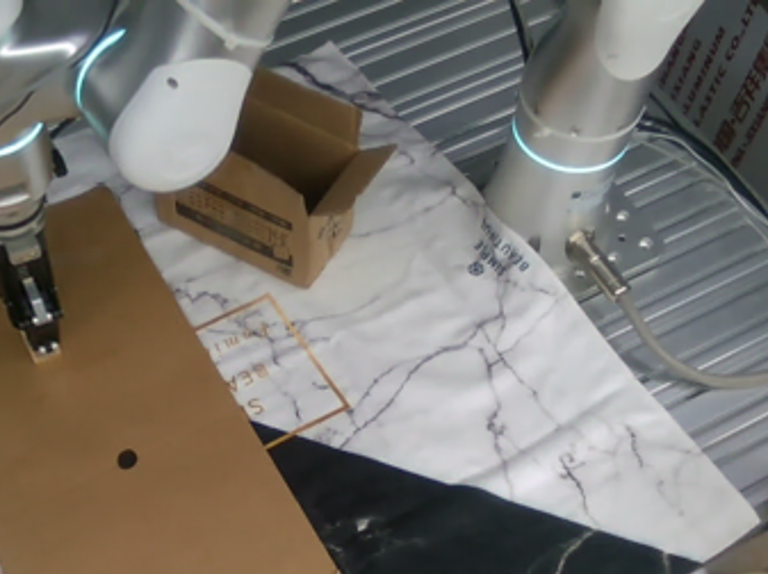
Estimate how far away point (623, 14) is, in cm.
89.3
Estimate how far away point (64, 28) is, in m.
0.759
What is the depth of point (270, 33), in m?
0.733
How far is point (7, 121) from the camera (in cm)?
81.2
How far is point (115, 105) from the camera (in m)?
0.755
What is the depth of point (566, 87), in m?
1.002
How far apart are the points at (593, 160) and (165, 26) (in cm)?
53.0
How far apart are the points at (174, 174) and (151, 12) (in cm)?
11.6
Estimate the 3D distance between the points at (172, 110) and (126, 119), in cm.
3.5
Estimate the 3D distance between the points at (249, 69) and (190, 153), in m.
0.076
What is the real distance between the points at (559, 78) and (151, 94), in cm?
44.9
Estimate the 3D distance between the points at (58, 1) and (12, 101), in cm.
8.3
